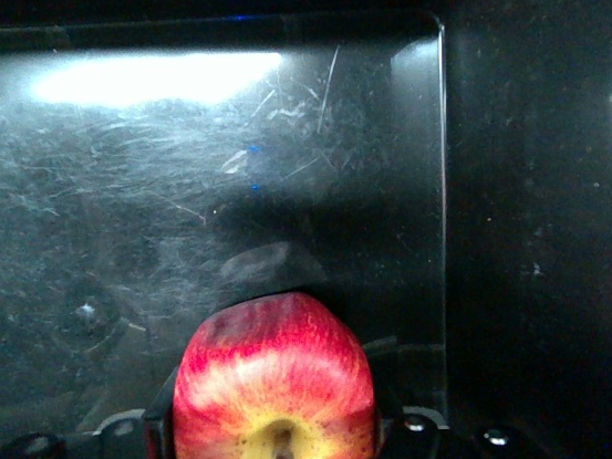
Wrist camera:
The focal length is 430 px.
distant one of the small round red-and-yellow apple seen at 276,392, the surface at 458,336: the surface at 458,336
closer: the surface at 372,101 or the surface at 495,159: the surface at 495,159
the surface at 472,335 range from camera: 16.6 centimeters
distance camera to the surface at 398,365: 19.1 centimeters
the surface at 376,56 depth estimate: 16.2 centimeters
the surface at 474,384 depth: 16.9 centimeters
